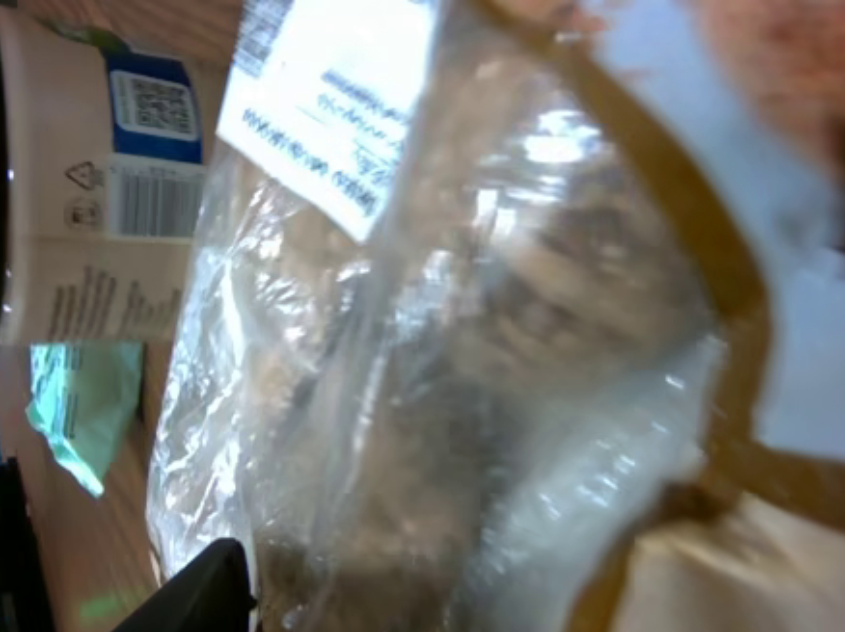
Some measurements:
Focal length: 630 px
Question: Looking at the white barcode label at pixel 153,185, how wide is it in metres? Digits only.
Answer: 0.017

